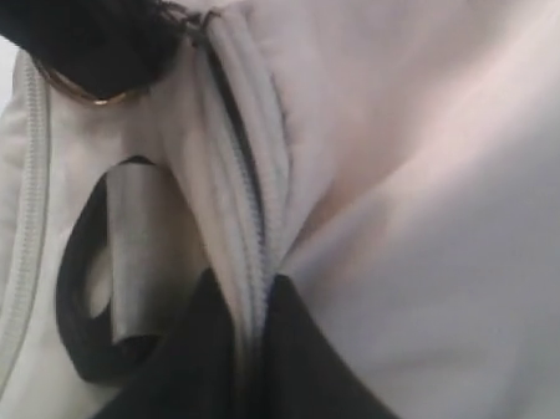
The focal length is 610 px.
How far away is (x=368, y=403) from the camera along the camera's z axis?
0.260ft

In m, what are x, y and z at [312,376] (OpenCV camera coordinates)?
(0.004, 0.022, 0.084)

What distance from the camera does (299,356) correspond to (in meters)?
0.09

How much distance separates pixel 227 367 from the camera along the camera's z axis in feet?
0.29

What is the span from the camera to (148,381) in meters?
0.08

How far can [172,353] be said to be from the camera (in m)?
0.09

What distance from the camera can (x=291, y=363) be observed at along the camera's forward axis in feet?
0.29

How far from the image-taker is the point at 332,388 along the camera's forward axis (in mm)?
82

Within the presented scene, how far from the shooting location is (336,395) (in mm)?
80

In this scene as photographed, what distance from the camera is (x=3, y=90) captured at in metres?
0.37
